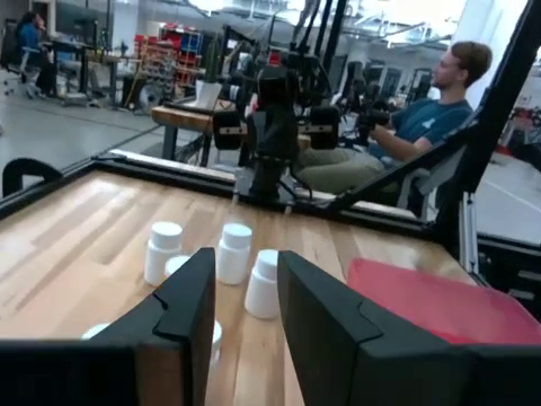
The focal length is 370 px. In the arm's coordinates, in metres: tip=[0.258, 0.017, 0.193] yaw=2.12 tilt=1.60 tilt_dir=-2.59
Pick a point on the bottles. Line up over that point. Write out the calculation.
Bottles: at (233, 250)
Going straight down, the gripper lands: below the picture
Error right in the picture ~ 0.030 m
Error up in the picture ~ 0.309 m
Picture right, in the arm's axes = (cos(yaw), sin(yaw)) = (cos(2.12), sin(2.12)) = (-0.522, 0.853)
Picture up, in the arm's axes = (-sin(yaw), cos(yaw)) = (-0.853, -0.522)
Move = error right * picture right + error up * picture up = 0.030 * (-0.522, 0.853) + 0.309 * (-0.853, -0.522) = (-0.279, -0.136) m
Goal = tip + move = (0.258, 0.017) + (-0.279, -0.136) = (-0.021, -0.119) m
Distance to move = sqrt((-0.279)**2 + (-0.136)**2) = 0.310 m
Already lined up (within 0.02 m)? 0.310 >= 0.02, so no
